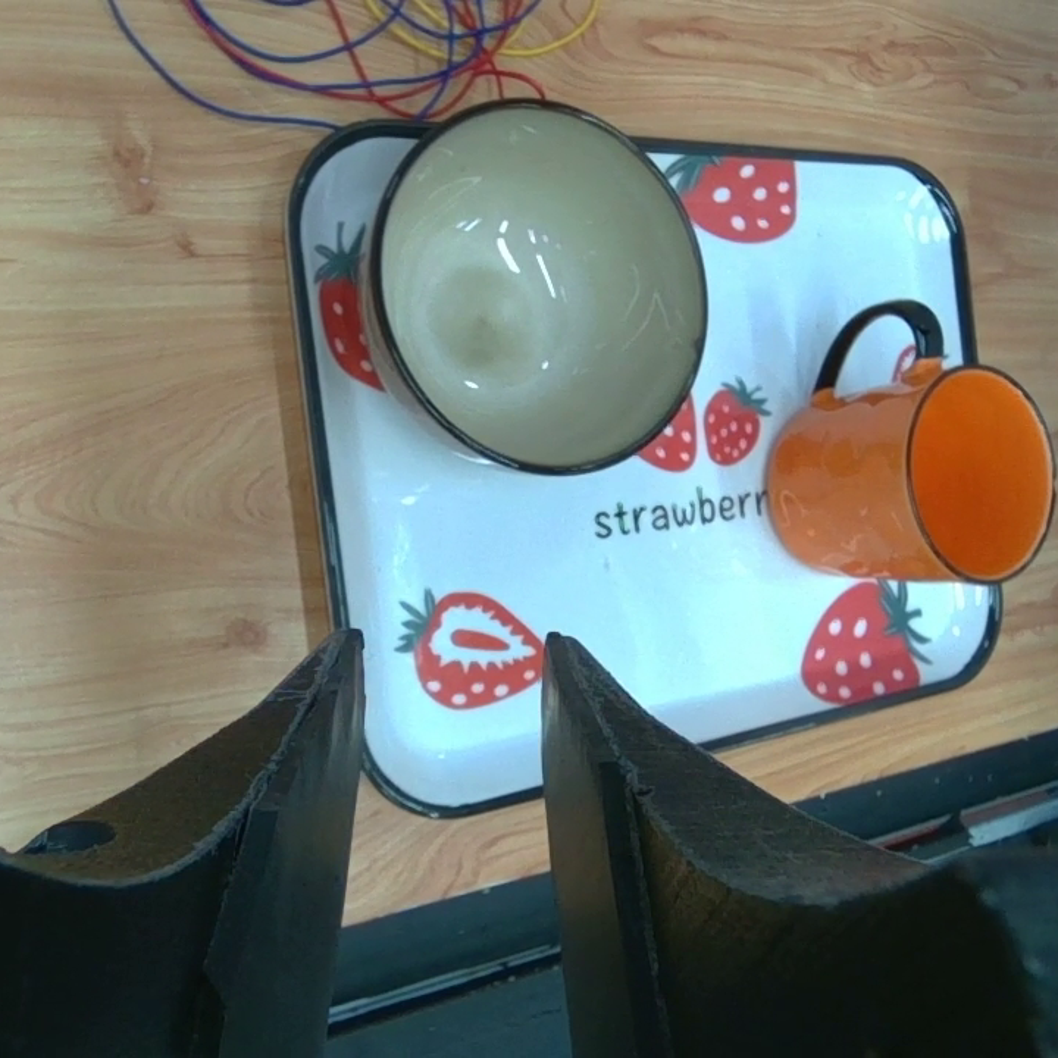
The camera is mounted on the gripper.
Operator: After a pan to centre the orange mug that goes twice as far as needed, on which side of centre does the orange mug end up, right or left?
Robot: left
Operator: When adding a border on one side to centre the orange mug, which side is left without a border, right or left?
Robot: left
